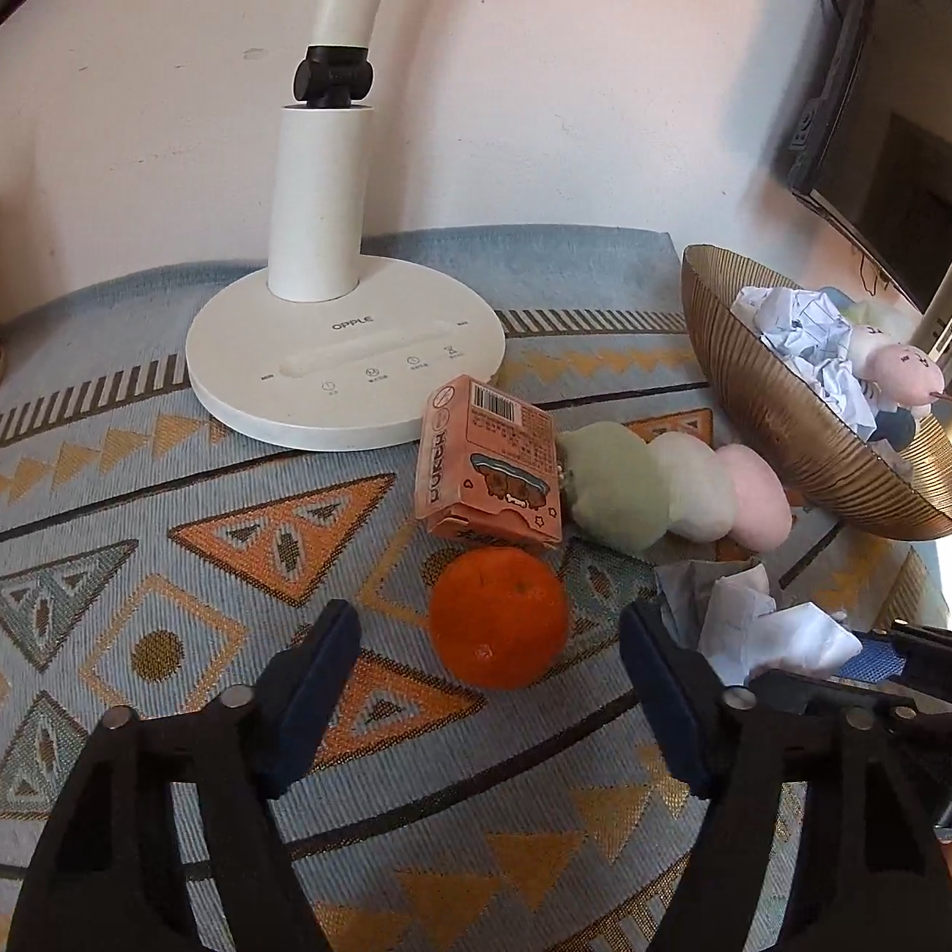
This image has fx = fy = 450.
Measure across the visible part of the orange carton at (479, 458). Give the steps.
Actual span: about 4.7 cm
Endpoints: (419, 454), (556, 465)
Span in the image = sqrt((556 - 419)^2 + (465 - 454)^2) = 137 px
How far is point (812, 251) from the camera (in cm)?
46.3
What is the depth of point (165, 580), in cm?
11.5
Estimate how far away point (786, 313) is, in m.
0.184
